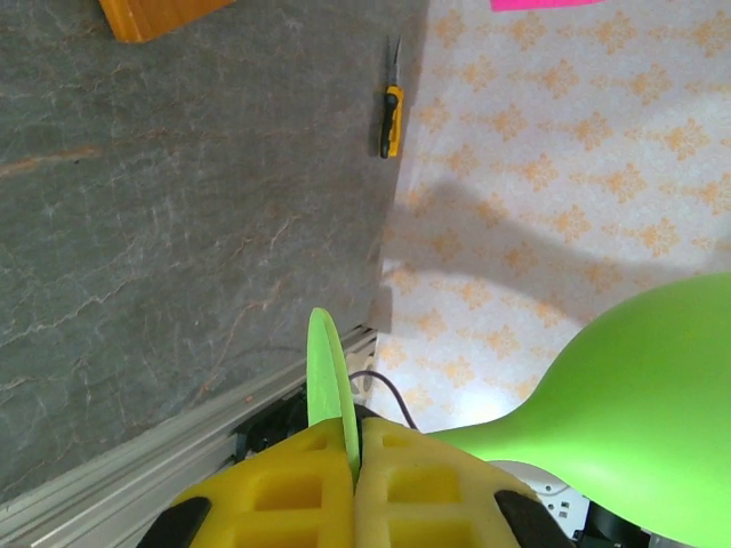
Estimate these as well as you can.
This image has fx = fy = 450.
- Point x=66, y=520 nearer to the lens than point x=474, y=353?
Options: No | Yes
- Yes
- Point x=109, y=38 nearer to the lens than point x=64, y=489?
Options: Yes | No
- Yes
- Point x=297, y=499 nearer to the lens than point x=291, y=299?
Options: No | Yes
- Yes
